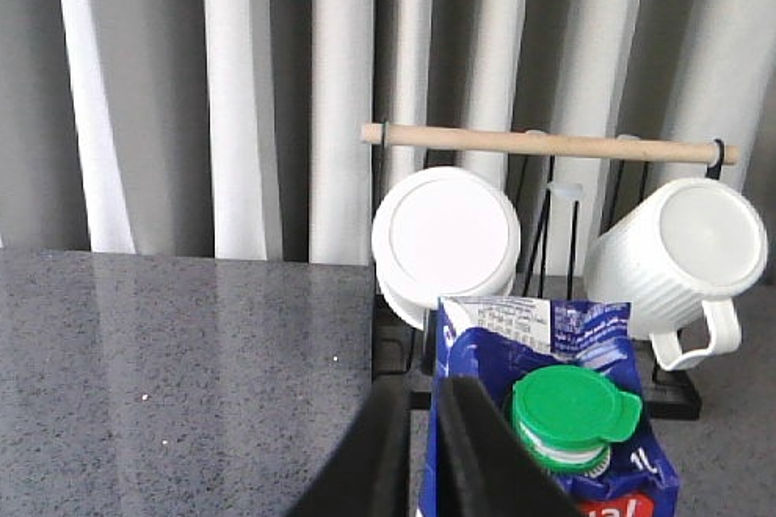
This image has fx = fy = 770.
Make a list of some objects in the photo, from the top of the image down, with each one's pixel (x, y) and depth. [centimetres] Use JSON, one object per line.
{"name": "white mug", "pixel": [438, 232], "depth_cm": 44.1}
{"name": "white mug", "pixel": [684, 254], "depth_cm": 44.2}
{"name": "wooden mug stand", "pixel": [671, 395], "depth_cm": 53.9}

